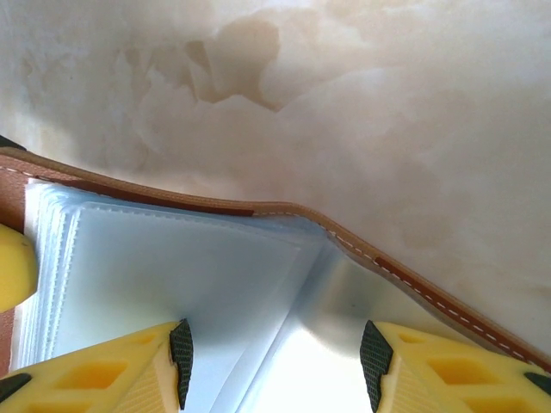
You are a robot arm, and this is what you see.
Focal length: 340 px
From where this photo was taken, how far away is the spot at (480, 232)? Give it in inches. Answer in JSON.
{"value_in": 3.1}
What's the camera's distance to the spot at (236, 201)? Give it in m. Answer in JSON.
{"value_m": 0.117}
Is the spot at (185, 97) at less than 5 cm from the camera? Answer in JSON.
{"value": false}
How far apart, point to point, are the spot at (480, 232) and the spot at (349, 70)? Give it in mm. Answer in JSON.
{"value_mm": 52}
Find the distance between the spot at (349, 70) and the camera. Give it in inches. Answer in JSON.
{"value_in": 3.5}
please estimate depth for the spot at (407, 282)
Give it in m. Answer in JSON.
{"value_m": 0.089}
